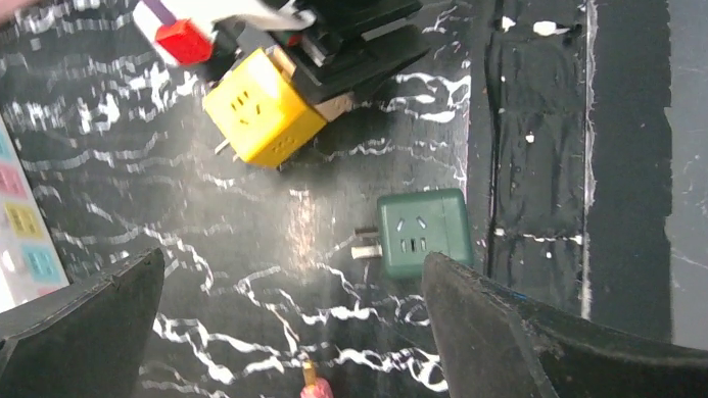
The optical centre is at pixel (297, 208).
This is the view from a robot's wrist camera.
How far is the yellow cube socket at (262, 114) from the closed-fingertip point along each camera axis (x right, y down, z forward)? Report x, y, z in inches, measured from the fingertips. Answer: (-0.9, -3.3, 6.3)
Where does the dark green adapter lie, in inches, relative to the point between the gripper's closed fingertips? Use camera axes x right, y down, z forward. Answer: (3.3, -0.5, 5.6)
